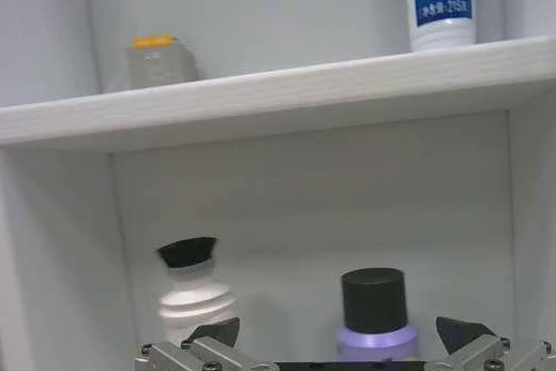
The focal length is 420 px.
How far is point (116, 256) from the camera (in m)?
0.283
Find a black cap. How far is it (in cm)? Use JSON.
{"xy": [375, 311], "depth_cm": 20.7}
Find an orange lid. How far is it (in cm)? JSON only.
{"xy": [152, 41], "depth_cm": 24.3}
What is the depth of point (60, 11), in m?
0.250
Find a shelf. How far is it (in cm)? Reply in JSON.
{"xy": [294, 89], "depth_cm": 17.9}
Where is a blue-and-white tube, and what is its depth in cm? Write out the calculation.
Location: (440, 4)
Edge pixels: (410, 8), (473, 6)
Span in pixels = √((473 − 410)² + (8 − 6)²) = 63 px
Real span ≈ 3.2 cm
Distance = focal length × real span ÷ span in pixels = 420 × 3.2 ÷ 63 = 21.3 cm
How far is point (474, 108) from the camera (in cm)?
23.6
